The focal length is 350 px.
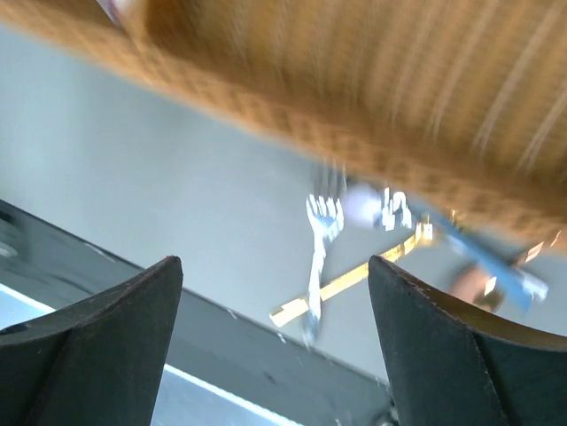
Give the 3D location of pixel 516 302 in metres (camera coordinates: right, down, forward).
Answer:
(0.171, 0.063, 0.252)

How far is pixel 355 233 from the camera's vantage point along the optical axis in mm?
262

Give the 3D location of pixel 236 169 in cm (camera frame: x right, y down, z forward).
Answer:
(-3.5, -3.5, 25.8)

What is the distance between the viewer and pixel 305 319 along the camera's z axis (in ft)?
1.032

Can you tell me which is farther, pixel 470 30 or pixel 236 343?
pixel 236 343

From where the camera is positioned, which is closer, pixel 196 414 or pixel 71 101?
pixel 71 101

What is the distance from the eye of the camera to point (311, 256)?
0.919 ft

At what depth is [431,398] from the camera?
0.089 metres

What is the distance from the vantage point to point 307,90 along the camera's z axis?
0.649 ft

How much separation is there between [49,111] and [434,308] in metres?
0.304

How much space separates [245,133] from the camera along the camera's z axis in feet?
0.795

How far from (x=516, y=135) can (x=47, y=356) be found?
0.235 metres

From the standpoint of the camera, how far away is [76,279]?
0.353 meters

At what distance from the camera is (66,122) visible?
0.887 feet

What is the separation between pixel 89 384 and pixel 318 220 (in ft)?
0.660

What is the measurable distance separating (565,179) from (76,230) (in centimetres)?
38.1

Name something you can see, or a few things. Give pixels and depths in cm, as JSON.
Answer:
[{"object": "gold fork", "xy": [337, 285], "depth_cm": 28.8}, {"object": "silver fork", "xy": [317, 258], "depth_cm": 28.0}]

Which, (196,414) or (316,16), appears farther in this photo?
(196,414)
